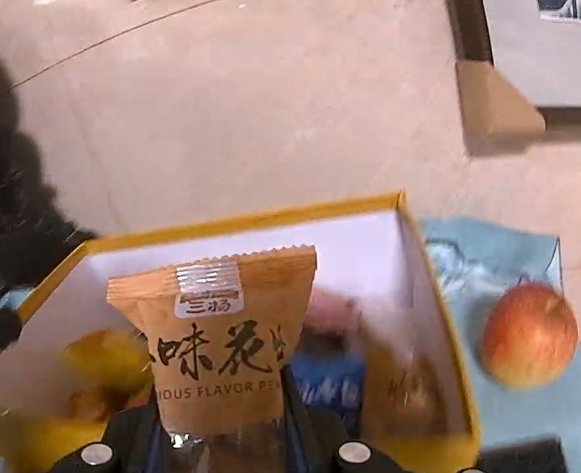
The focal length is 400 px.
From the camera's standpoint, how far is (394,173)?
467mm

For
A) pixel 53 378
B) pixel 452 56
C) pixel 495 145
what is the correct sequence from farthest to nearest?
pixel 495 145 → pixel 452 56 → pixel 53 378

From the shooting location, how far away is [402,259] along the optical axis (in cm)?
34.7

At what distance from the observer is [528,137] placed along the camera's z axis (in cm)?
41.9

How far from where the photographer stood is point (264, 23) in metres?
0.400

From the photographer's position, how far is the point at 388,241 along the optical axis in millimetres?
341

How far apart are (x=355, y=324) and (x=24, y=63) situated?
0.534 metres

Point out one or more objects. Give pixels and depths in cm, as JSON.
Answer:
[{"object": "apple", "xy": [530, 336], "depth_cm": 23.4}, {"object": "yellow box", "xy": [434, 302], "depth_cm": 21.8}, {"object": "brown peanut packet", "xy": [219, 346], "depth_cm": 9.5}]

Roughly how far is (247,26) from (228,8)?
0.100ft

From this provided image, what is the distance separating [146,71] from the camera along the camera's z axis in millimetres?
437

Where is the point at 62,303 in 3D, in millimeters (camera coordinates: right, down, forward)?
(-218, 62, 338)

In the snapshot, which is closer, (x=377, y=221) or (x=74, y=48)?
(x=377, y=221)

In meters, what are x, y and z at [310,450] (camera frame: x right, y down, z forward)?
(0.006, 0.045, 0.078)

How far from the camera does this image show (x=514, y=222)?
47.2 centimetres

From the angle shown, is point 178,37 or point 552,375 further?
point 178,37

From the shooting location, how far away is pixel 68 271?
13.97 inches

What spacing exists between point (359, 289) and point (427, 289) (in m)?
0.129

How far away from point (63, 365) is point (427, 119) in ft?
1.516
